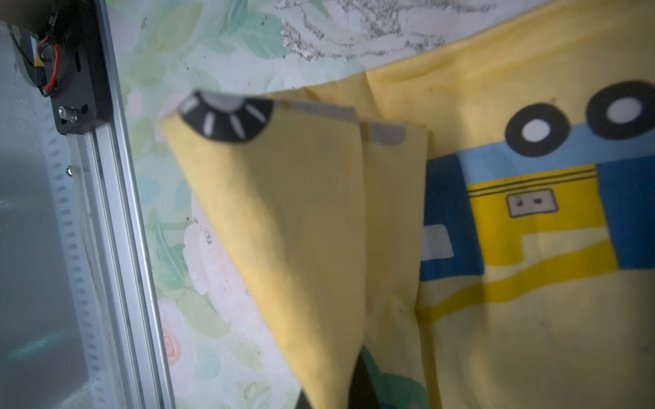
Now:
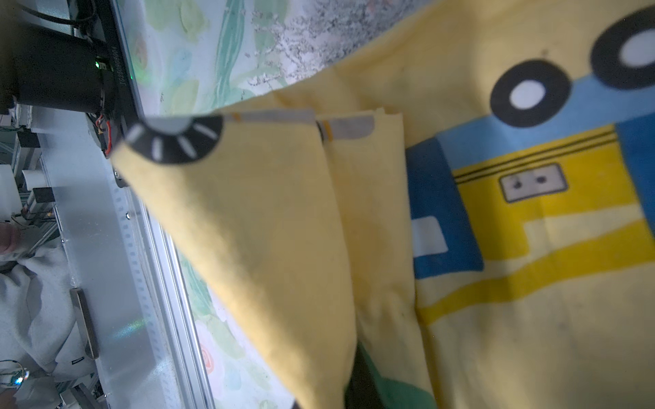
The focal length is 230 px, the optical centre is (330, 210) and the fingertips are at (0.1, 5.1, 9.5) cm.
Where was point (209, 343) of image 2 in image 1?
[177, 325]
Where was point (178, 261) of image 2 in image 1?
[142, 227]
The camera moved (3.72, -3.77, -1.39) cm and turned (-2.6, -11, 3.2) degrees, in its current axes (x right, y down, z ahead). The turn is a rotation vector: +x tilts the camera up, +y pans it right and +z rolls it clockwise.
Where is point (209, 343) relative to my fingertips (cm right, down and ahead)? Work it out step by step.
In image 1: (177, 325)
Lens distortion: small, but non-square pixels can throw off triangulation
Estimated depth ≈ 22.8 cm
Right of the camera ≈ -12.0 cm
Down from the camera ≈ 12.3 cm
From the fingertips = (right, down, depth) - fingertips = (-12.0, 12.3, 22.8) - (0.1, 5.1, 9.5) = (-12.1, 7.2, 13.3) cm
Would the fingertips close on that exact spot? no
